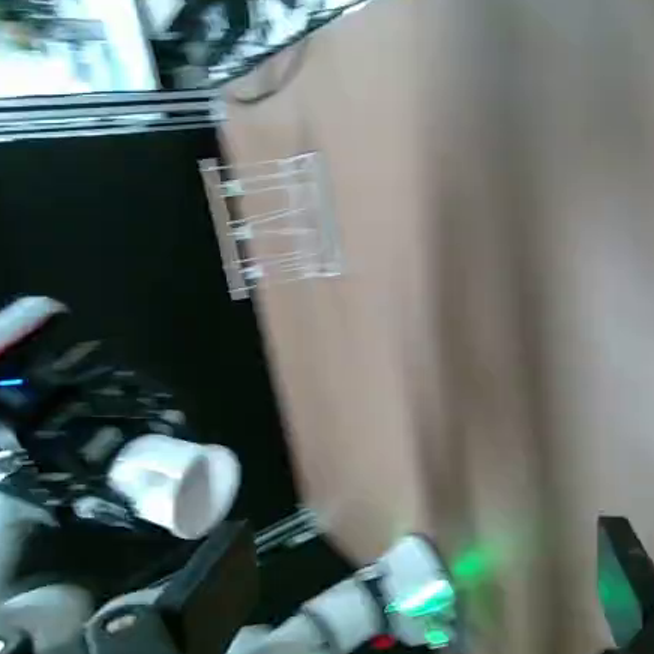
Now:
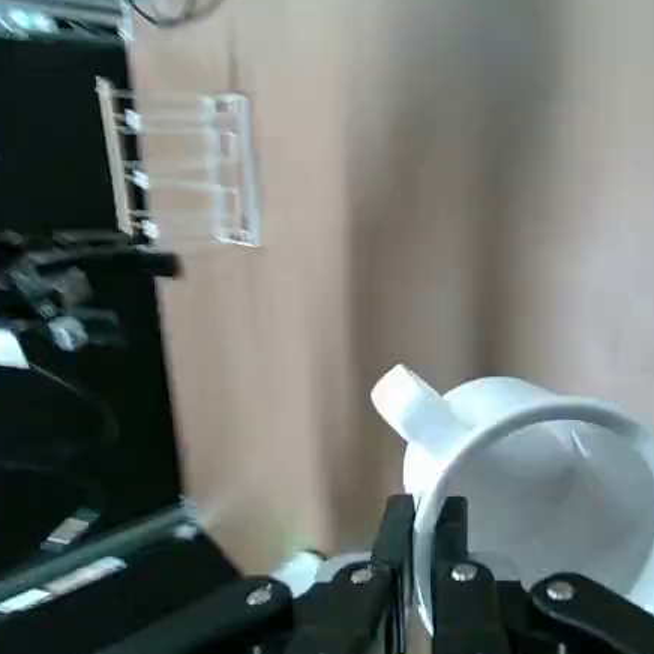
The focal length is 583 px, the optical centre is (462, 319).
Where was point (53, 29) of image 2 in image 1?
[162, 119]
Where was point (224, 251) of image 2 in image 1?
[313, 283]
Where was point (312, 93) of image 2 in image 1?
[370, 144]
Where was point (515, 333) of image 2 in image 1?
[552, 319]
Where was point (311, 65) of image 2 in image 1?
[366, 121]
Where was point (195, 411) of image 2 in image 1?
[305, 426]
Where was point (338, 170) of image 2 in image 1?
[397, 204]
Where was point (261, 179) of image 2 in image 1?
[338, 219]
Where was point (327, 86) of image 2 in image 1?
[381, 137]
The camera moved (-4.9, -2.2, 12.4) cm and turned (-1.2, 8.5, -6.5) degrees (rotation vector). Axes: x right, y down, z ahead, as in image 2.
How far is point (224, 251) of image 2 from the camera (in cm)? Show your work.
Same point in image 1: (313, 283)
Lens distortion: small
With the camera's turn undone = (313, 283) rotated by (1.2, -8.5, 6.5) degrees = (222, 246)
Shift in y = 246 - 251 = -5 px, too small to triangulate
Depth: about 102.7 cm
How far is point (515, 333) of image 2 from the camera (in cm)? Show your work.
Same point in image 1: (552, 319)
Lens distortion: small
With the camera's turn undone = (552, 319) rotated by (1.2, -8.5, 6.5) degrees = (465, 312)
Shift in x = 465 - 515 = -50 px
Pixels from centre = 465 - 462 = 3 px
Depth = (focal length * move right - pixels from centre * move ahead) / shift = (583 * (-4.9) - 3 * 12.4) / (-50) = (-2856.7 - 37.2) / (-50) = -2893.9 / (-50) = 57.9 cm
